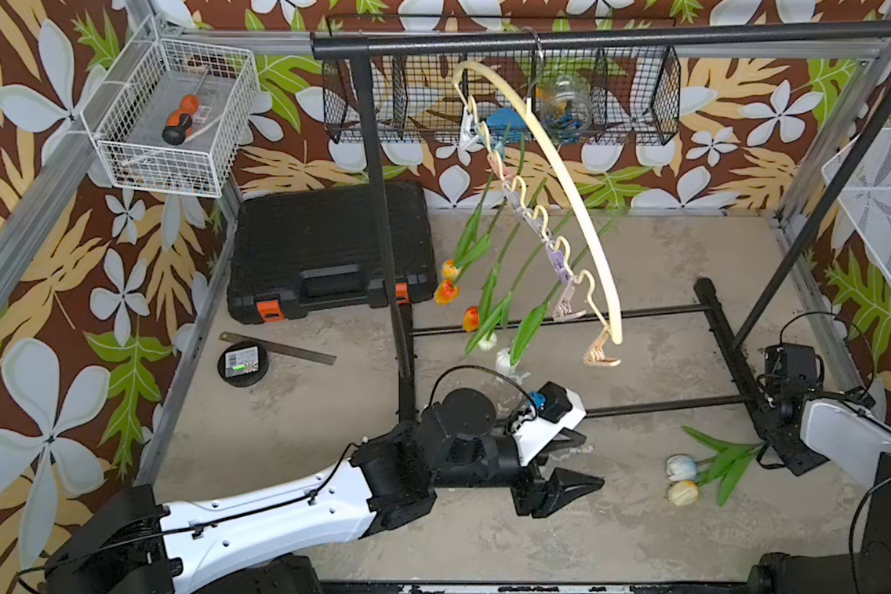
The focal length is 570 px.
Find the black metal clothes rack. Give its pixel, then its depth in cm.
(361, 48), 50.2 cm
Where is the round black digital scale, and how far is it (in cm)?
(241, 365), 97.9 cm
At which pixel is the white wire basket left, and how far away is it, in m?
(170, 118), 0.814 m
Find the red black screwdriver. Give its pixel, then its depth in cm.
(177, 129), 81.0 cm
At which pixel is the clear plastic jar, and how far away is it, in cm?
(566, 117), 97.9 cm
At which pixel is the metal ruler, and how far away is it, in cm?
(291, 351), 101.8 cm
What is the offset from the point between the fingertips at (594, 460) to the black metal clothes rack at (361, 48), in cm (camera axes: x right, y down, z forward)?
-23.8, -42.1, -18.2
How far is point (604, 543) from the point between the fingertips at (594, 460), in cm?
22.4
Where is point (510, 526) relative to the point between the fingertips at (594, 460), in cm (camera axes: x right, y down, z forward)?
-9.2, 14.6, 15.3
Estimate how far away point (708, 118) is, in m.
1.092
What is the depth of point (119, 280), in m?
0.871
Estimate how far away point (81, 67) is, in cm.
78.5
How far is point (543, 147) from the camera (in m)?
0.546
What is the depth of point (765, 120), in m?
1.094
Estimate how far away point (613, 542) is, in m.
0.827
